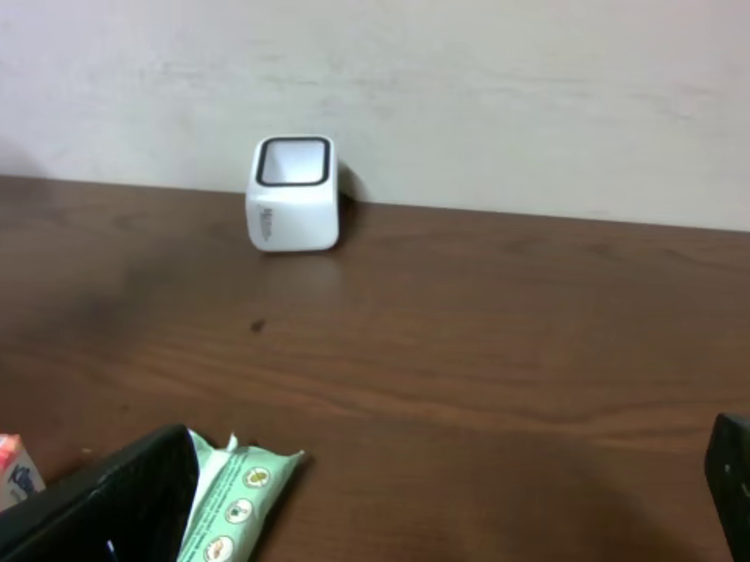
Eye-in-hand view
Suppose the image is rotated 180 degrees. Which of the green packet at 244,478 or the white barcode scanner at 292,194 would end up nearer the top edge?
the green packet

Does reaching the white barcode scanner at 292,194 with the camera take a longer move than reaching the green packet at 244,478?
yes

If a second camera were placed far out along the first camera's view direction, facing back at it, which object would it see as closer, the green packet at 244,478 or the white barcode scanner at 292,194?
the white barcode scanner

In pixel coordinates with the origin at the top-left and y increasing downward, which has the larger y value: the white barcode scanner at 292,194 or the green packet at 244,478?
the green packet

